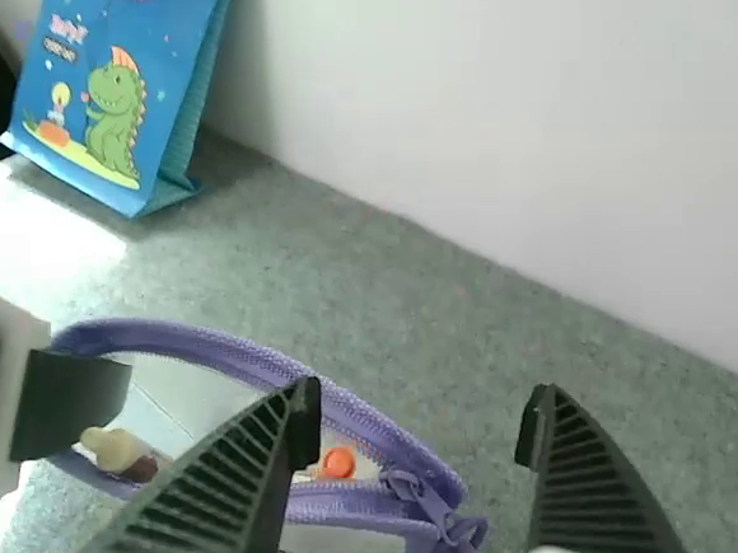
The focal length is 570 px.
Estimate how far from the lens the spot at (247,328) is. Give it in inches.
I'd estimate 17.3 in.
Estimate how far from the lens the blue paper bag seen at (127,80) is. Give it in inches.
I'd estimate 19.6 in.
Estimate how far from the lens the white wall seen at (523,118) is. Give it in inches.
I'd estimate 16.2 in.
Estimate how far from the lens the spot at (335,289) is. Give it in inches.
I'd estimate 18.7 in.
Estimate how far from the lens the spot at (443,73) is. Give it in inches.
I'd estimate 16.8 in.
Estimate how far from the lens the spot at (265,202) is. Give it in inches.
I'd estimate 21.8 in.
